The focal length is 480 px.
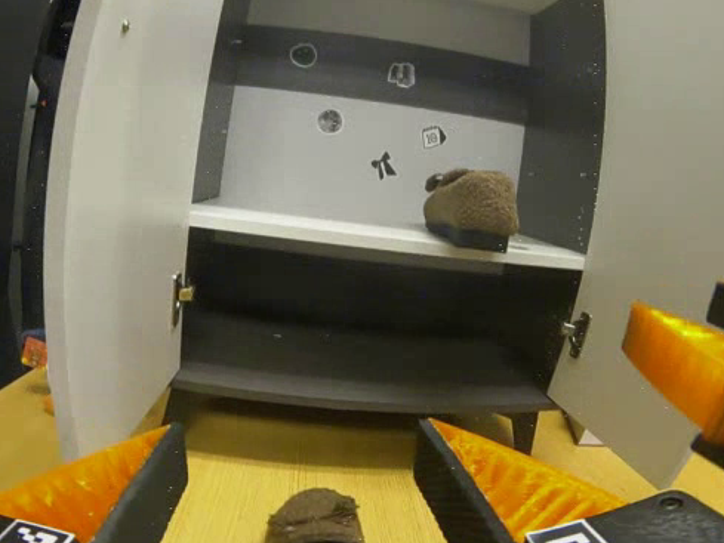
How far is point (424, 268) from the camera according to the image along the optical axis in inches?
29.63

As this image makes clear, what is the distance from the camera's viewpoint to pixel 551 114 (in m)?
0.654

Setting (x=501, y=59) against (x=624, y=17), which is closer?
(x=624, y=17)

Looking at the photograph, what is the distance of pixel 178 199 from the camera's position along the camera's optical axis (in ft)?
1.350

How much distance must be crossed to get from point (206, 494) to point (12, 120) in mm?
921

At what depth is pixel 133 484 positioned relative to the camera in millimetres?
103

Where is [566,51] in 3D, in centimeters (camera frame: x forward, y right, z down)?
(59.3, 32.0, -36.1)

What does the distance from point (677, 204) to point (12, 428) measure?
0.776m

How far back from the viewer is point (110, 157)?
24.5 centimetres

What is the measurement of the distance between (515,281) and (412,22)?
512mm

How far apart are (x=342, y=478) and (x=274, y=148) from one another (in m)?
0.561

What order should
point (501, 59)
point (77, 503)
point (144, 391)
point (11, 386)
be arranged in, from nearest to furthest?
point (77, 503) → point (144, 391) → point (11, 386) → point (501, 59)

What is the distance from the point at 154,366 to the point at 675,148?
547 millimetres

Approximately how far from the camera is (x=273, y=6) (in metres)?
0.656

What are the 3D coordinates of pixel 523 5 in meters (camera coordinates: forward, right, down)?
(0.662, 0.297, -0.506)

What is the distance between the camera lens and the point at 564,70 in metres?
0.604

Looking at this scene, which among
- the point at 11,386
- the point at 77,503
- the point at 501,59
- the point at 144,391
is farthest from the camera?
the point at 501,59

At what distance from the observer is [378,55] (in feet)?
2.304

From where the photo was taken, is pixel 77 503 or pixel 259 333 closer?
pixel 77 503

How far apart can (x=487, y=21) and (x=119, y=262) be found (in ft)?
2.460

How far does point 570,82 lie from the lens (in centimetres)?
59.0

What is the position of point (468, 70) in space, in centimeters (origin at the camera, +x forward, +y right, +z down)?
(72.5, 19.1, -38.1)

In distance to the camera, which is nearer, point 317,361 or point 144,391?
point 144,391
